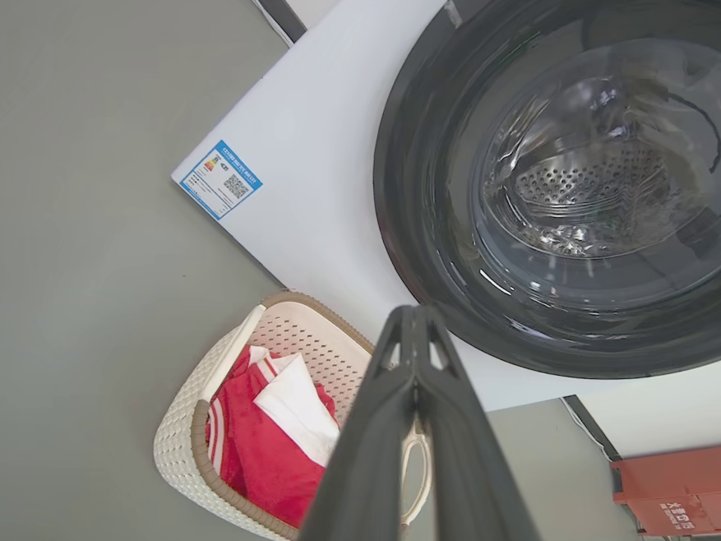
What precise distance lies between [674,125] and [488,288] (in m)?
0.262

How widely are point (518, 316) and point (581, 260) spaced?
10.6 cm

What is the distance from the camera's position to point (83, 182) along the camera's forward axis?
51.1cm

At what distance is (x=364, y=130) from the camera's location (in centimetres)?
42.2

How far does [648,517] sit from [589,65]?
1.657 meters

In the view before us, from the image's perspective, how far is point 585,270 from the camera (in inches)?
18.36

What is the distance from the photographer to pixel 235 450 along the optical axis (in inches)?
18.08

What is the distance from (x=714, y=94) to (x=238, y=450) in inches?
22.87

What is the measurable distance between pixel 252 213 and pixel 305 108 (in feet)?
0.586

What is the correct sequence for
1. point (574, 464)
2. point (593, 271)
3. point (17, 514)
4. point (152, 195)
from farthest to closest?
point (574, 464) → point (152, 195) → point (593, 271) → point (17, 514)

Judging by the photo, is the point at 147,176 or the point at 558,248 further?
the point at 147,176

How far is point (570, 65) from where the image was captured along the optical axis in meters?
0.325

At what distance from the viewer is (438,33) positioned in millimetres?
318

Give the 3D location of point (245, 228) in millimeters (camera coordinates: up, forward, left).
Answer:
(58, 579, 157)

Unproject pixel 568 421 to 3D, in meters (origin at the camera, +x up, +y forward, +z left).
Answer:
(-0.526, 1.307, -0.716)

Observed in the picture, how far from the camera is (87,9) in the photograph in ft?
1.944

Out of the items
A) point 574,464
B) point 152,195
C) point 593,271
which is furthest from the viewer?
point 574,464

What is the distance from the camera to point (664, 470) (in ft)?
4.157

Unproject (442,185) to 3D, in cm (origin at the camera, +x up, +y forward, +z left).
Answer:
(9.2, 42.4, -8.9)

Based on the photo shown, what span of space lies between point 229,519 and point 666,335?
53.0cm

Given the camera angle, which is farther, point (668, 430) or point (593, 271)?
point (668, 430)

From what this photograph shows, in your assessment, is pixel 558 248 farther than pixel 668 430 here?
No

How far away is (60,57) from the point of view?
1.778 feet
